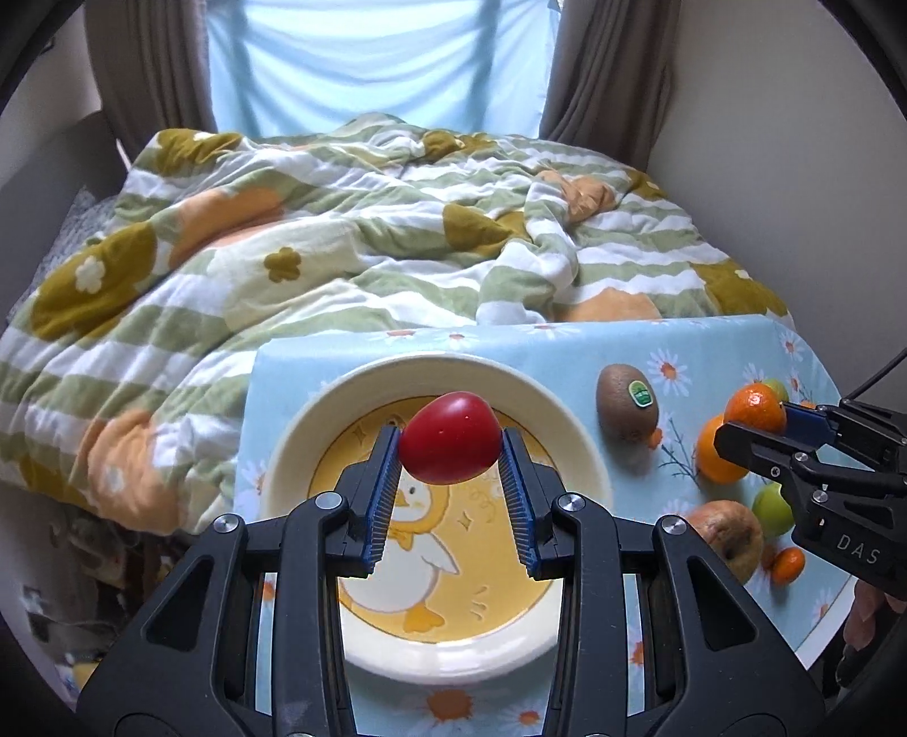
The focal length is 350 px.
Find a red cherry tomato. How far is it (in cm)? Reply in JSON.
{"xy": [449, 445], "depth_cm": 10.3}
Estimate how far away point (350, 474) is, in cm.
9.1
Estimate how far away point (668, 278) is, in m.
0.606
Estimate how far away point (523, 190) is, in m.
0.772
